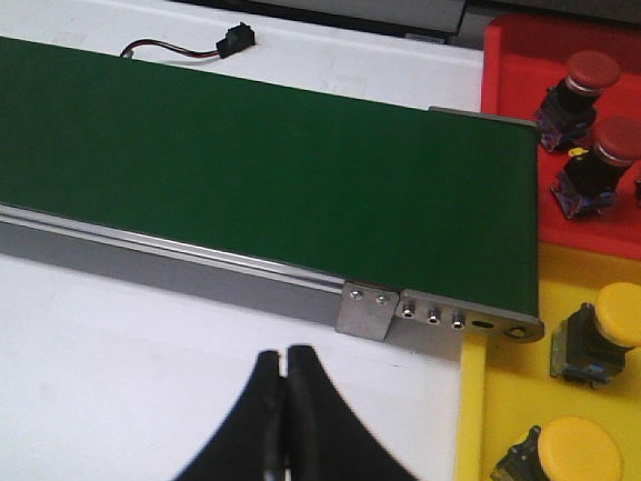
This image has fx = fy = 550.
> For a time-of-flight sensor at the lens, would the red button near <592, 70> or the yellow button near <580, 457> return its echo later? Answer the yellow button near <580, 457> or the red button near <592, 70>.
the red button
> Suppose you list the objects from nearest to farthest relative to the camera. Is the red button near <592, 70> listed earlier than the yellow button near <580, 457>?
no
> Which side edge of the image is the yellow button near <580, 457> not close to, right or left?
left
